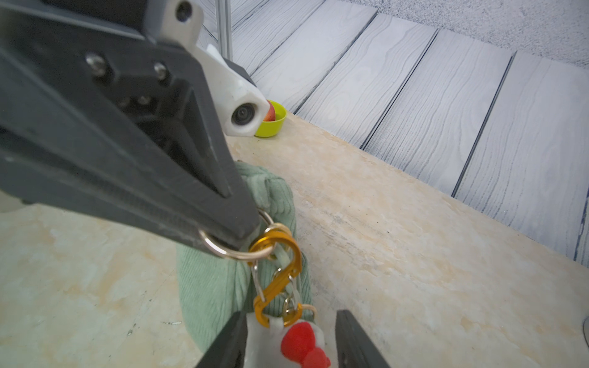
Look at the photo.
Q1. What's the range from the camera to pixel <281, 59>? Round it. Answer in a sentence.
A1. Measured from the camera, pixel <281, 59> is 56 centimetres away.

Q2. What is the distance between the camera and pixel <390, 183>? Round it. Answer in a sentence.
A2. The z-distance from the camera to pixel <390, 183> is 44 centimetres.

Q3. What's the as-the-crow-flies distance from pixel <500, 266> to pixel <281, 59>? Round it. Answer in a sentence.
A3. The segment joining pixel <500, 266> and pixel <281, 59> has a length of 61 centimetres.

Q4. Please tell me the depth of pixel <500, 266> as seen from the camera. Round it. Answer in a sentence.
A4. In camera coordinates, pixel <500, 266> has a depth of 34 centimetres.

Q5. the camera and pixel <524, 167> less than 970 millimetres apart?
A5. Yes

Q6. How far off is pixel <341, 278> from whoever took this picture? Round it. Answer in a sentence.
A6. The distance between the lens and pixel <341, 278> is 28 centimetres.

